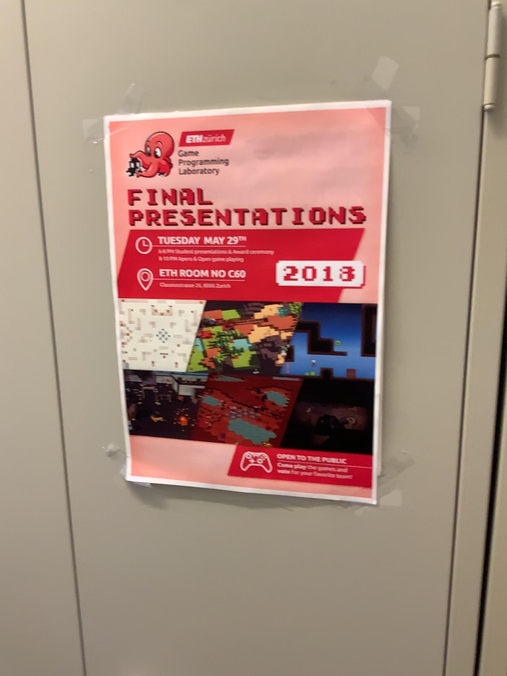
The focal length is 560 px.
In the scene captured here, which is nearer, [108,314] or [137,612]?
[108,314]

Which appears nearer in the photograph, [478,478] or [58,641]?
[478,478]

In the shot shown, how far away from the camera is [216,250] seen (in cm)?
60

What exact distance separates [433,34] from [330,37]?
0.09 metres

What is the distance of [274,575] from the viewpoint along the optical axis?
2.22ft

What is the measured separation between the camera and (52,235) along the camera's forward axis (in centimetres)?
65

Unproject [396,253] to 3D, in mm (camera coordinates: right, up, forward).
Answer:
(145, 78, 567)

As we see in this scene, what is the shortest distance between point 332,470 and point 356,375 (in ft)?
0.38

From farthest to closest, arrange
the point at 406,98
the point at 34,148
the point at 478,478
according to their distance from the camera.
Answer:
1. the point at 34,148
2. the point at 478,478
3. the point at 406,98

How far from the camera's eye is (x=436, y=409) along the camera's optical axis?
23.2 inches

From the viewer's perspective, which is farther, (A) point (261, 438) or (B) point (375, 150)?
(A) point (261, 438)

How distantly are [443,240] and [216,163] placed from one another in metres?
0.24

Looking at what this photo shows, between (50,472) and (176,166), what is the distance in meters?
0.42

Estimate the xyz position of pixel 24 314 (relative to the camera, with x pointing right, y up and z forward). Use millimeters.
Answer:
(-280, 20, 687)

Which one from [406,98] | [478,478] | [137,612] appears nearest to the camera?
[406,98]

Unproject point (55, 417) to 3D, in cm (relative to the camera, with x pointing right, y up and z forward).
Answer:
(-25, -11, 70)

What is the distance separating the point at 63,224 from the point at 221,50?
0.85 feet

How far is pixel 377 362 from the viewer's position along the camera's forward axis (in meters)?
0.59

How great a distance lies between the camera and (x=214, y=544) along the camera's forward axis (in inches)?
27.1

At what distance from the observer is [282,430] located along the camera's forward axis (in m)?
0.63

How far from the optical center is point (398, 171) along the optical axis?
1.81ft

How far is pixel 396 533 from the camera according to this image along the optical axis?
631 millimetres

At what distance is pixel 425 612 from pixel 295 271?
0.42 m
